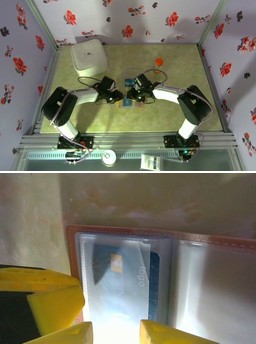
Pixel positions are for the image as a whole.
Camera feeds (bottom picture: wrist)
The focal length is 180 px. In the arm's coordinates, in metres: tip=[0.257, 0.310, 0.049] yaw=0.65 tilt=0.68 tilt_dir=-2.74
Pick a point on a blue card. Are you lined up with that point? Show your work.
Blue card: at (153, 286)
Where the gripper would land, going straight down: (136, 312)
Offset right in the image: about 0.011 m
Offset up in the image: about 0.019 m
Image right, in the arm's axes = (cos(yaw), sin(yaw)) = (cos(0.65), sin(0.65)) = (0.796, 0.605)
Image up, in the arm's axes = (-sin(yaw), cos(yaw)) = (-0.605, 0.796)
Move = offset right * image right + offset up * image up = 0.011 * (0.796, 0.605) + 0.019 * (-0.605, 0.796) = (-0.003, 0.022) m
Target = tip + move = (0.257, 0.310) + (-0.003, 0.022) = (0.254, 0.332) m
Distance to move = sqrt((-0.003)^2 + 0.022^2) = 0.022 m
Lined up (within 0.02 m)? 0.022 >= 0.02, so no
